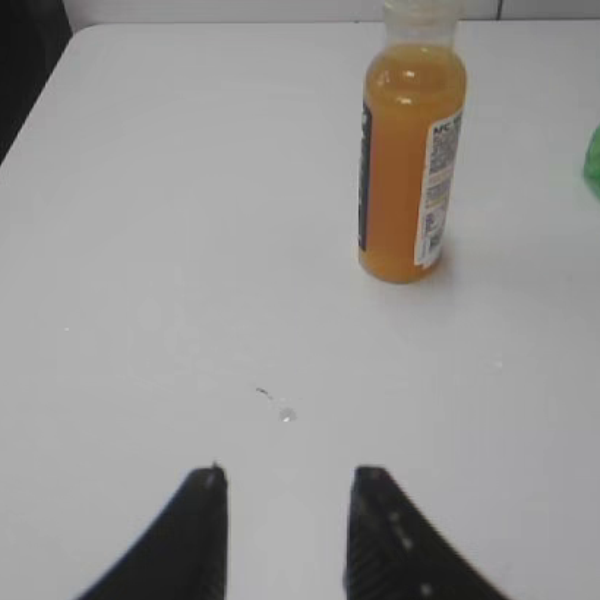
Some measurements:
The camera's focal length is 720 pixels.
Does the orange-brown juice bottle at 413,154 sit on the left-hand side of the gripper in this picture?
no

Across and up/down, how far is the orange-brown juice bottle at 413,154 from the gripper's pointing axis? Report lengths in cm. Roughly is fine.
right 7, up 3

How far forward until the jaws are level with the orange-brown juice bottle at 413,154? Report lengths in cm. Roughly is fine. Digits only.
27

